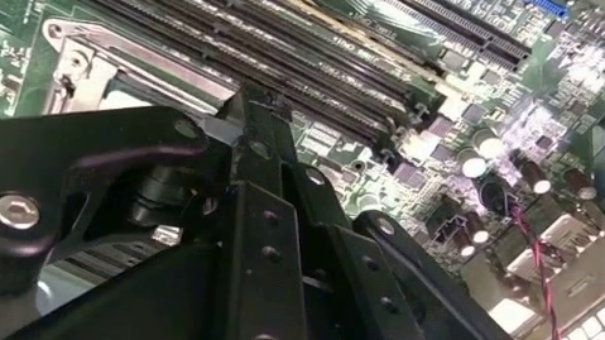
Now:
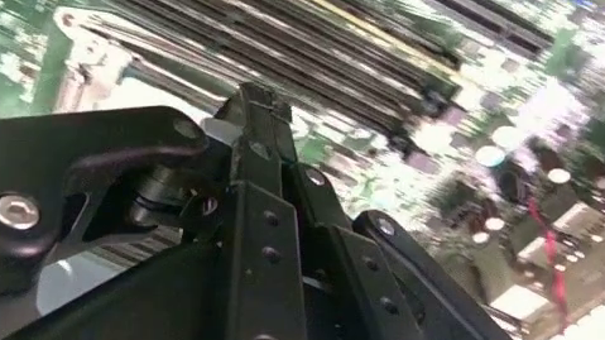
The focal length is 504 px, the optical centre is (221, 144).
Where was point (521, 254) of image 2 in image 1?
[507, 268]
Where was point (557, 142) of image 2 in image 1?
[538, 153]
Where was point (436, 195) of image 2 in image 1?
[421, 209]
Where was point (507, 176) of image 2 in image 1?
[490, 188]
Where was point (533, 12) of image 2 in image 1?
[511, 24]
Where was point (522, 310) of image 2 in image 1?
[511, 324]
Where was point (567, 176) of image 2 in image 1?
[549, 187]
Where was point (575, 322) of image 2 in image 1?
[565, 335]
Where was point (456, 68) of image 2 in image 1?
[441, 78]
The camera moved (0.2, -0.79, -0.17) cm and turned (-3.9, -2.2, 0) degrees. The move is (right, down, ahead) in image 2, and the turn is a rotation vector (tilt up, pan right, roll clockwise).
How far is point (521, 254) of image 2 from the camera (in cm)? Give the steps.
Match in image 1: (507, 268)
Lens distortion: small
Corrected for the turn = (507, 268) rotated by (3.9, 2.2, 0) degrees = (529, 235)
Parallax in y = 235 − 254 = -19 px
Pixels from centre = 235 − 144 = 91 px
Depth = (focal length × move down − pixels from centre × move ahead) ÷ parallax = (504 × (-0.79) − 91 × (-0.17)) ÷ (-19) = (-398.16 − (-15.47)) ÷ (-19) = -382.69 ÷ (-19) = 20.1 cm
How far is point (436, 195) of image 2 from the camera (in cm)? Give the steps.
Match in image 1: (421, 209)
Lens distortion: small
Corrected for the turn = (421, 209) rotated by (3.9, 2.2, 0) degrees = (442, 175)
Parallax in y = 175 − 195 = -20 px
Pixels from centre = 175 − 144 = 31 px
Depth = (focal length × move down − pixels from centre × move ahead) ÷ parallax = (504 × (-0.79) − 31 × (-0.17)) ÷ (-20) = (-398.16 − (-5.27)) ÷ (-20) = -392.89 ÷ (-20) = 19.6 cm
